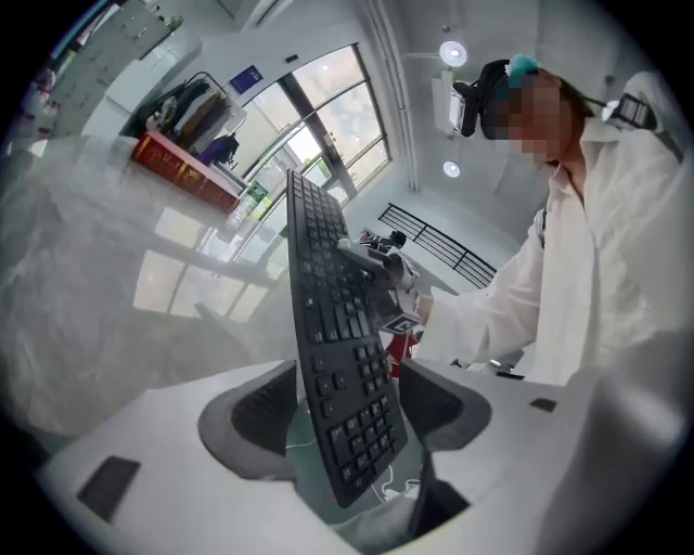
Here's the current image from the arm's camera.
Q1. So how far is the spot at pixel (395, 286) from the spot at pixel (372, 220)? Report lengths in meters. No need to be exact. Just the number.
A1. 5.7

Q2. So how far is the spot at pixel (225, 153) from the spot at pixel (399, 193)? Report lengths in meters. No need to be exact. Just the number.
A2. 5.5

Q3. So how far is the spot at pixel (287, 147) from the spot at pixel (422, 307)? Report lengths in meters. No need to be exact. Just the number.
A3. 3.9

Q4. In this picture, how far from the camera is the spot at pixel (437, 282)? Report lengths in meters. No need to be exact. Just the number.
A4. 4.5

